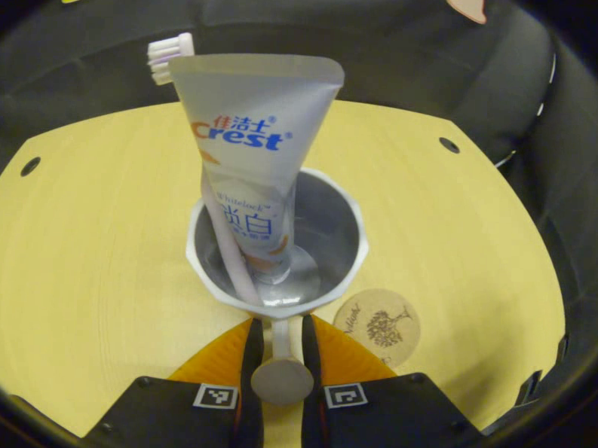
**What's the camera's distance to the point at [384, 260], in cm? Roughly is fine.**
roughly 26 cm

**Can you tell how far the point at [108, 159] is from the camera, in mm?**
roughly 284 mm

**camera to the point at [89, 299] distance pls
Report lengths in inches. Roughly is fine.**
roughly 7 in

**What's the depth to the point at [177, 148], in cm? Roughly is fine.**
roughly 32 cm

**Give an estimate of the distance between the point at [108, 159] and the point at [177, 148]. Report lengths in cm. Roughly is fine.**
roughly 12 cm

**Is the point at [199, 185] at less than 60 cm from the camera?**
yes

